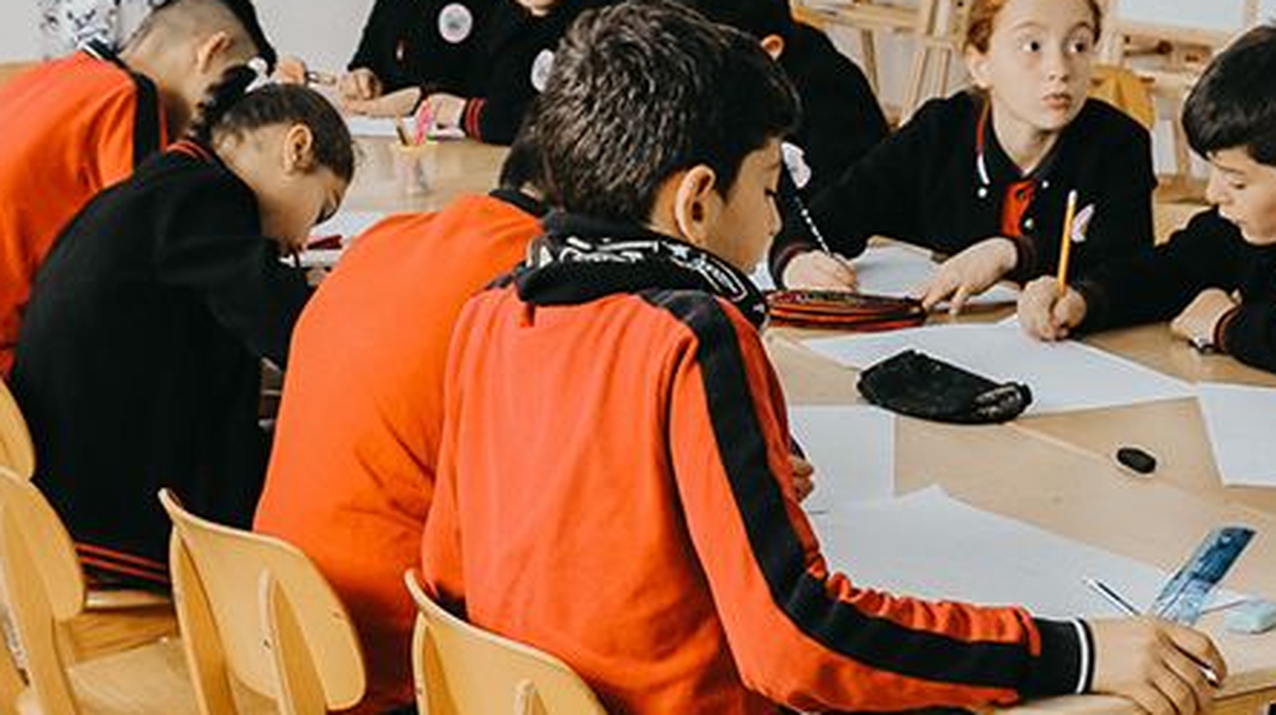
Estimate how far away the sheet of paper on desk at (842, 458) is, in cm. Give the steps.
Opposite edges: (840, 404), (840, 508)
Physical size ~ 11.6 cm
Apparent size = 508 - 404 = 104 px
Focal length ~ 2410 px
Distance from the camera = focal length * physical size / apparent size = 2410 * 11.6 / 104 = 268.8 cm
